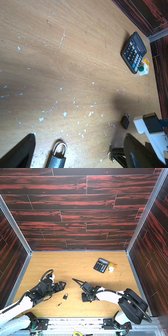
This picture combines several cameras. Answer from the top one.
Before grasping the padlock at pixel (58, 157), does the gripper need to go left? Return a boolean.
true

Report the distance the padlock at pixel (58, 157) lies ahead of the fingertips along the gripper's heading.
roughly 3.9 cm

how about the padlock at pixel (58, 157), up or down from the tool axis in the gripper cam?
down

